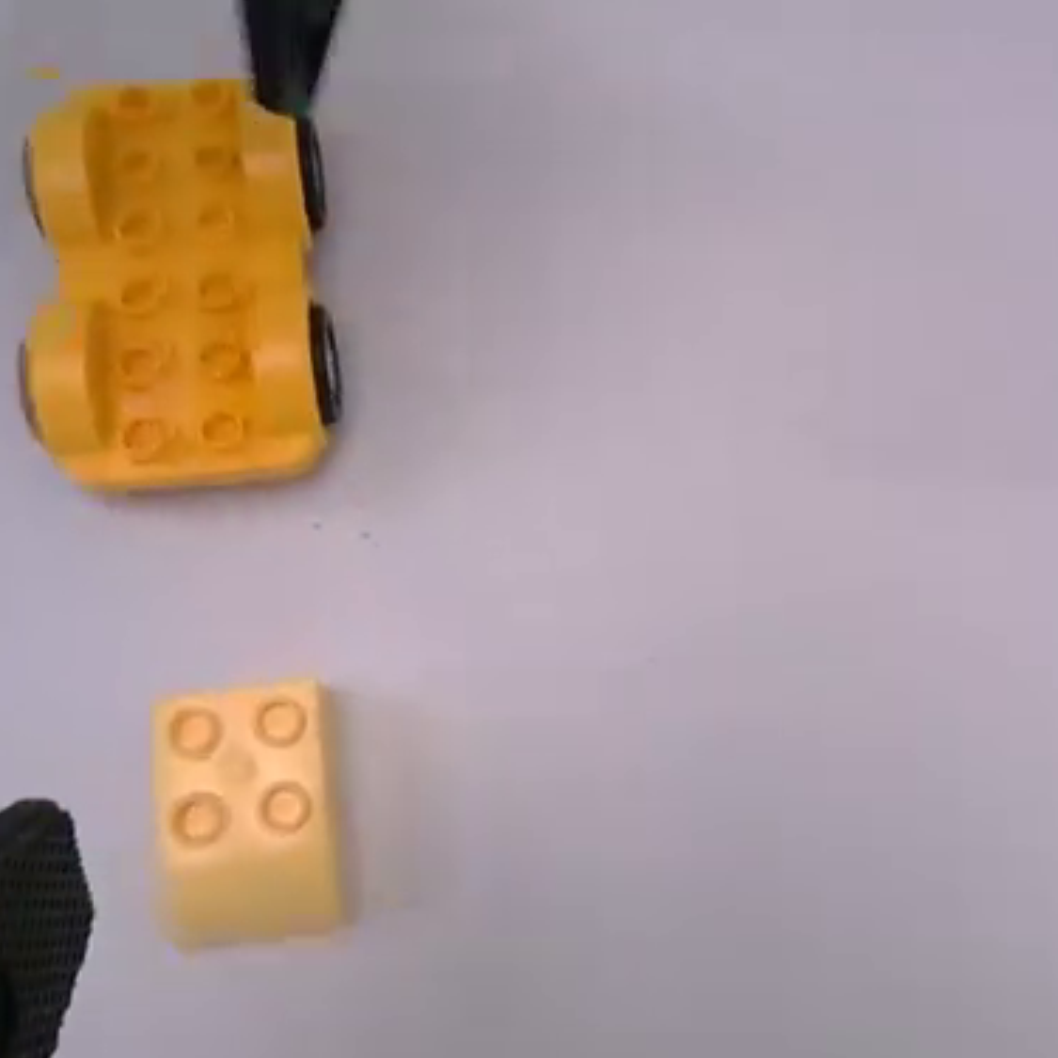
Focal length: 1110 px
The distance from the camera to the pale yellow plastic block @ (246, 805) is 0.205 metres.
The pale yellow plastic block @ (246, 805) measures 0.032 metres across.
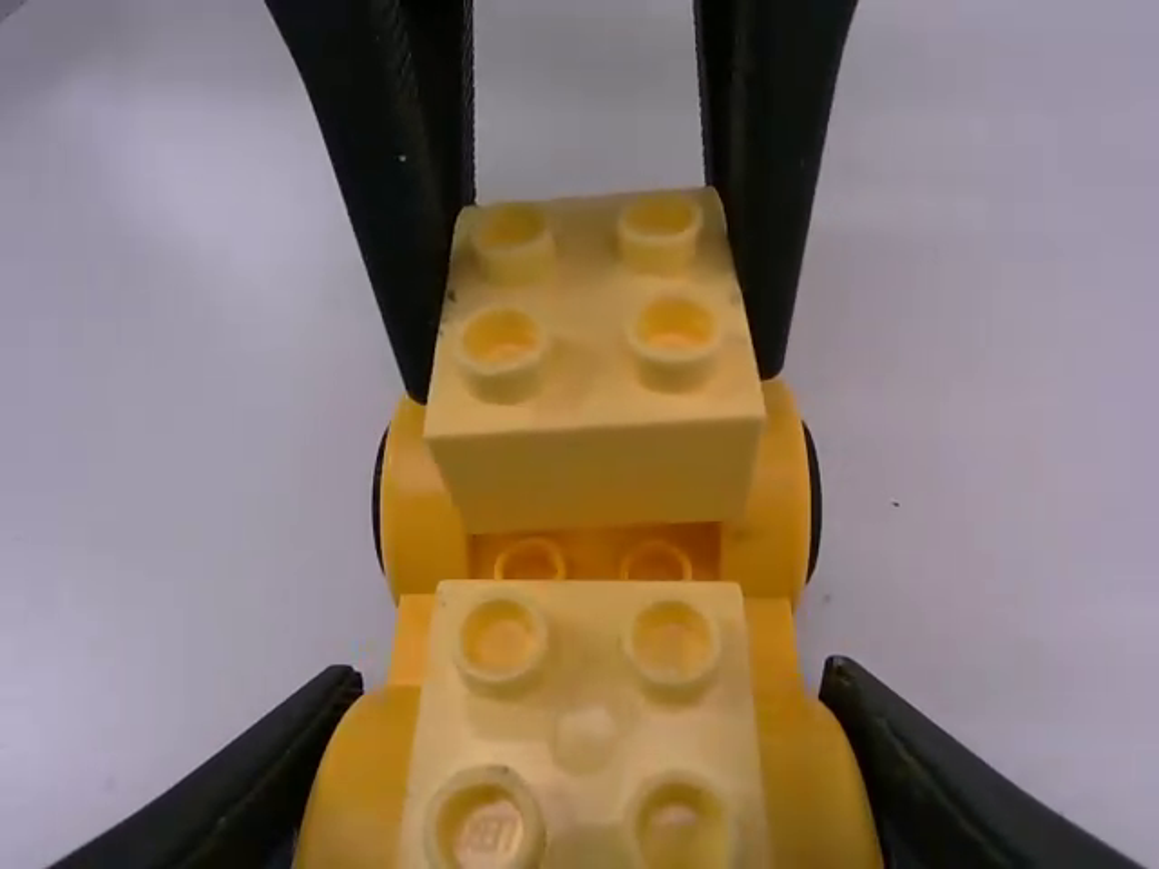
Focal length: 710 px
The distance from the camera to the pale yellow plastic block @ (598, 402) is 0.069 metres.
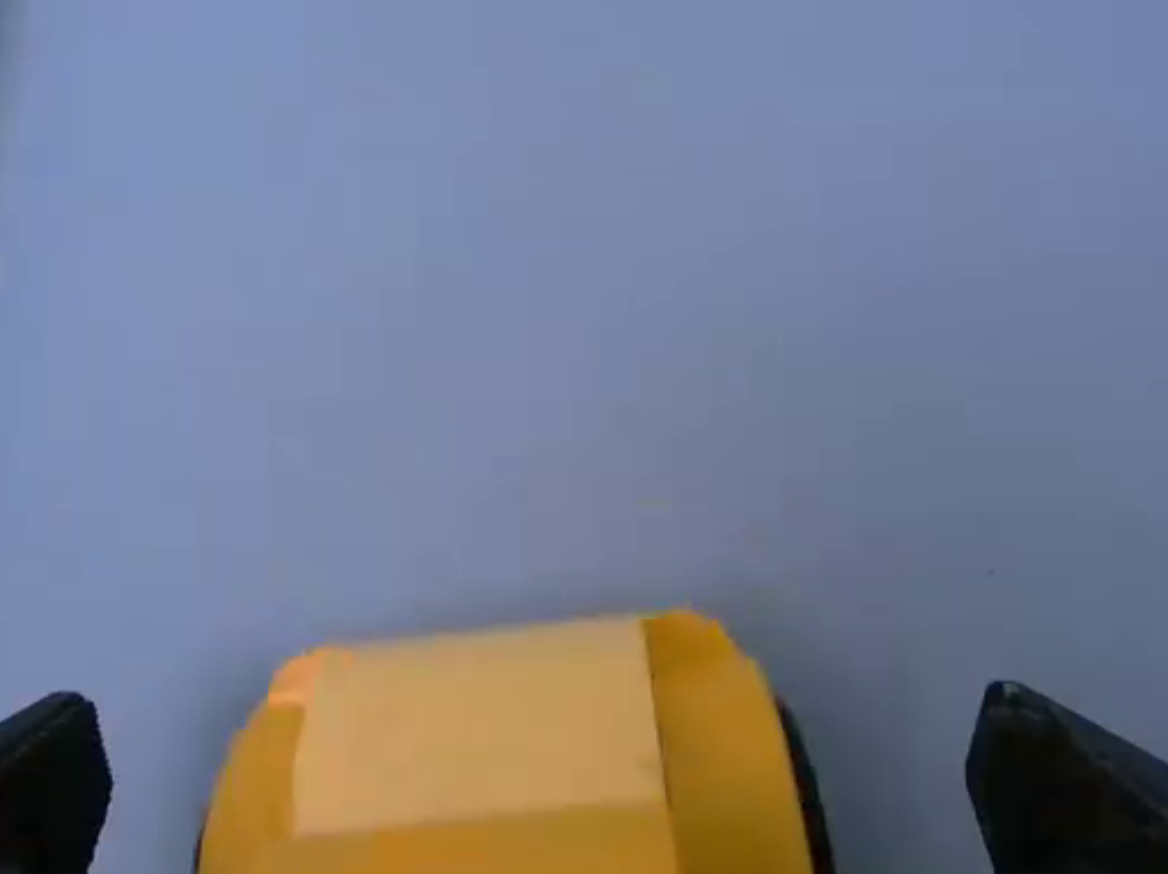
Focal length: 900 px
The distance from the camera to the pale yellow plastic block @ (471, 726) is 0.084 metres.
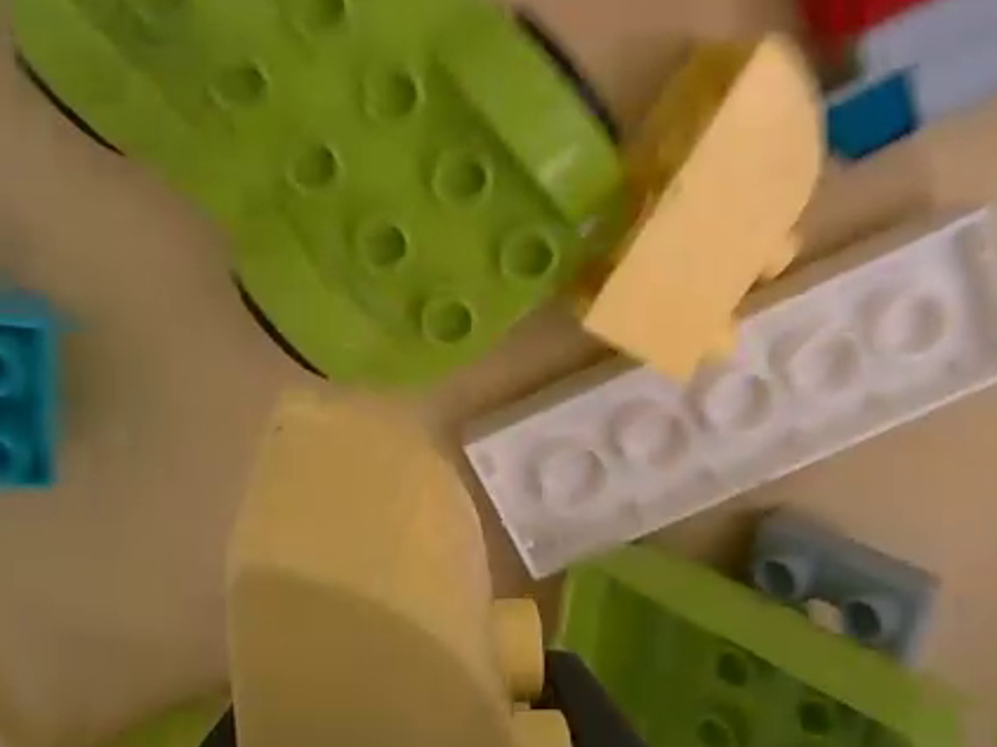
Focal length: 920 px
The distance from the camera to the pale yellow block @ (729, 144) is 0.132 metres.
